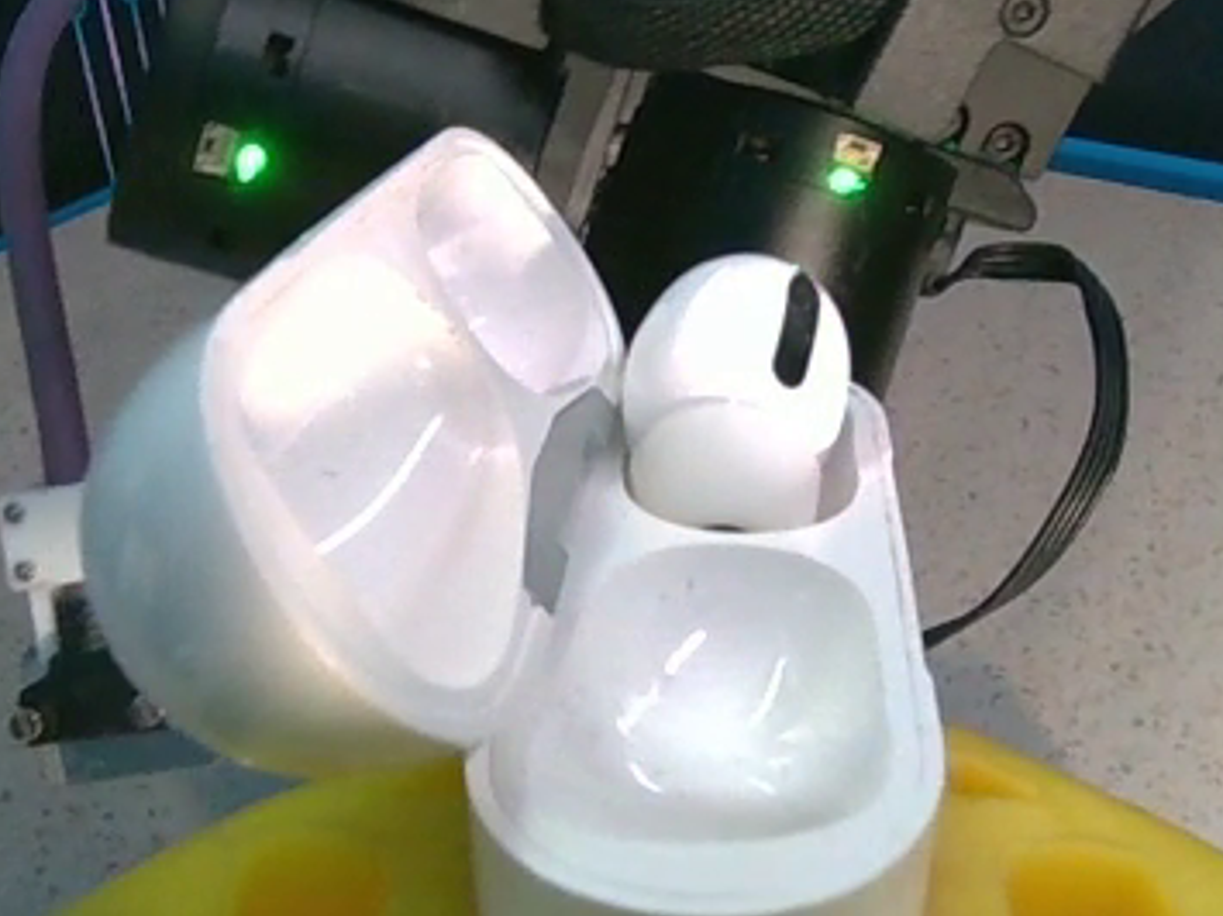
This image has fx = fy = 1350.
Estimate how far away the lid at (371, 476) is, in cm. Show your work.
Physical span ≈ 2.1 cm
Opposite edges: (223, 307), (523, 650)
Apparent span = √((523 - 223)² + (650 - 307)²) = 456 px
Distance from the camera = focal length · physical span / apparent span = 1350 · 2.1 / 456 = 6.2 cm
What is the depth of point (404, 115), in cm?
17.9
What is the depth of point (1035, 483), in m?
0.46
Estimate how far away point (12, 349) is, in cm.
53.3
